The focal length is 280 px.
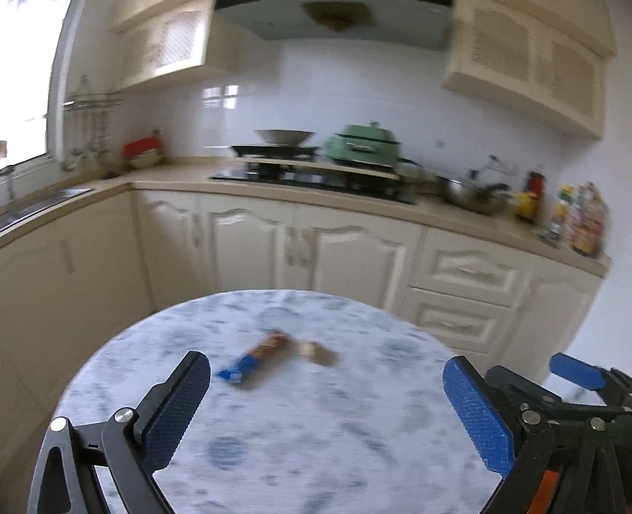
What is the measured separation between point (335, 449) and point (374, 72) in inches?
58.50

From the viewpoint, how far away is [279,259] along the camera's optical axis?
43.36 inches

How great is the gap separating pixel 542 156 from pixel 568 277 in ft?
2.315

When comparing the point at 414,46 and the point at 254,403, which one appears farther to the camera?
the point at 414,46

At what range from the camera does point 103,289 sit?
1054 millimetres

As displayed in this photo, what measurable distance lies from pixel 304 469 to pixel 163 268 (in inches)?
51.95

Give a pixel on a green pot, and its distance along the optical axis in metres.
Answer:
[365, 143], 0.946 metres

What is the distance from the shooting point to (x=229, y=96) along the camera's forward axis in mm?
1412

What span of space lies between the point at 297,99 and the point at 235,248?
0.841m

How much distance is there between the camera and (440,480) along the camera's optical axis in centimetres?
18.9

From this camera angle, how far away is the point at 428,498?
173 millimetres

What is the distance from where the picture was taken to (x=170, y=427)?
0.244 ft

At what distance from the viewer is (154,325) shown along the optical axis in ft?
1.232

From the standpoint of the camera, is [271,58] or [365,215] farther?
[271,58]

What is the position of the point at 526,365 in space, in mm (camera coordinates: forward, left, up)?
(1006, -973, -486)

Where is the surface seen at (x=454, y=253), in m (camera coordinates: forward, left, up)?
(0.923, -0.479, 0.019)

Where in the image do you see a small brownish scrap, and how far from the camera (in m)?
(318, 352), 0.361 m

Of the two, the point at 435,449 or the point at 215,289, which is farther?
the point at 215,289

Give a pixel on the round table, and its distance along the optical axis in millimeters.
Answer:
[307, 452], 227 millimeters

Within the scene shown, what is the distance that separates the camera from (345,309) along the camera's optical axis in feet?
1.493
